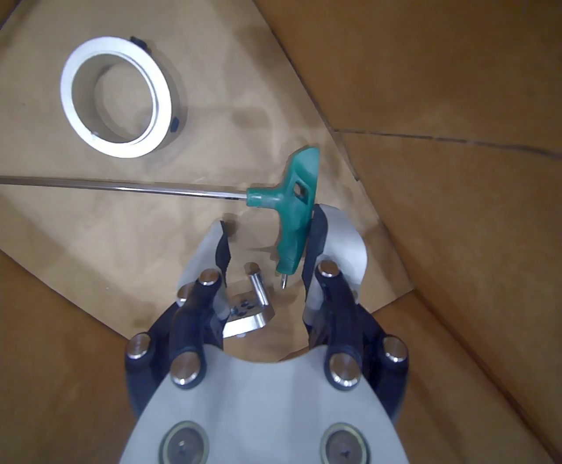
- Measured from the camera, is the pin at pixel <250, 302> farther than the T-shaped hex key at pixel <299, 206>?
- yes
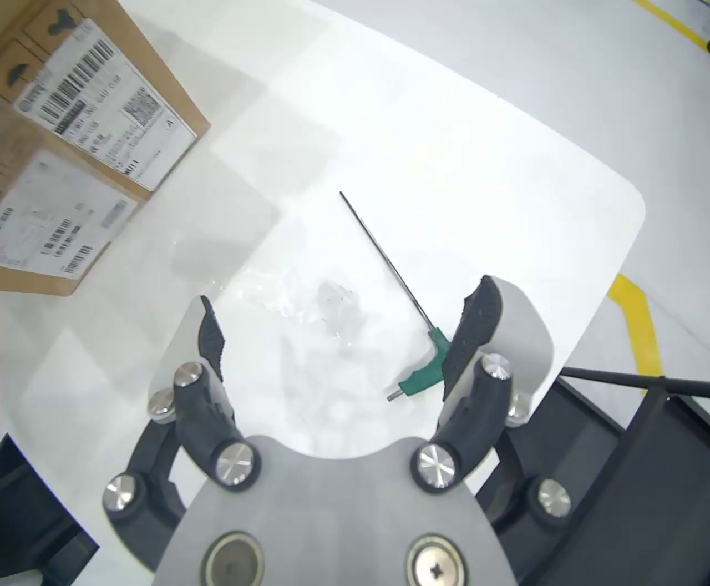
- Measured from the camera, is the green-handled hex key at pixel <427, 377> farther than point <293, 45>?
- no
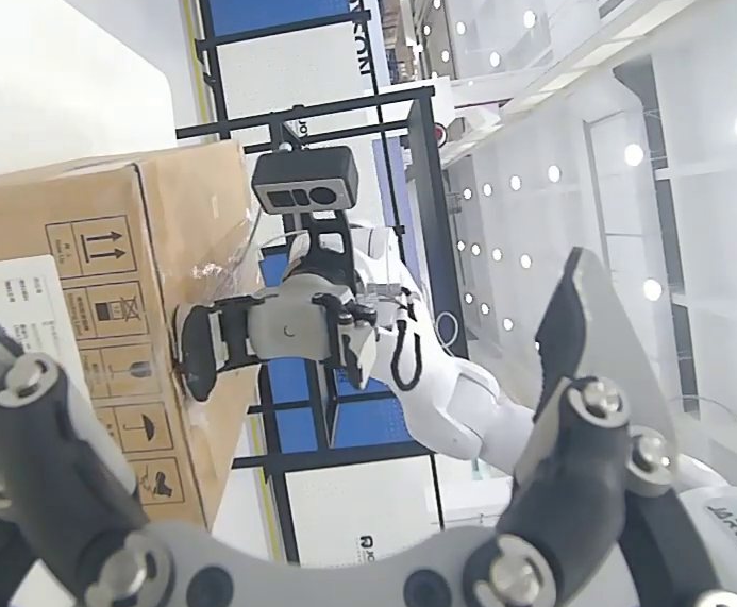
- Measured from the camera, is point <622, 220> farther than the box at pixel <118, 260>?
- yes
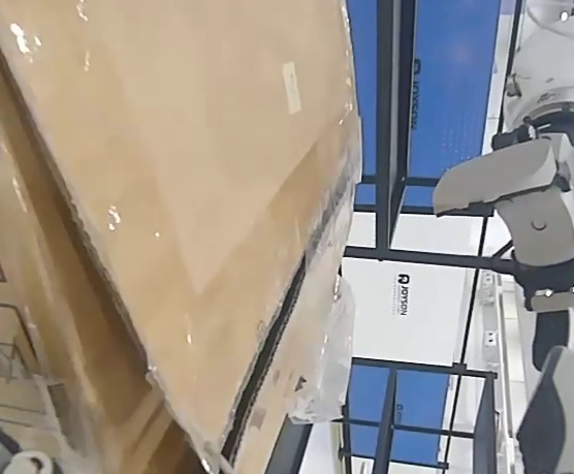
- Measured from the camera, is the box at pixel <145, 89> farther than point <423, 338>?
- no
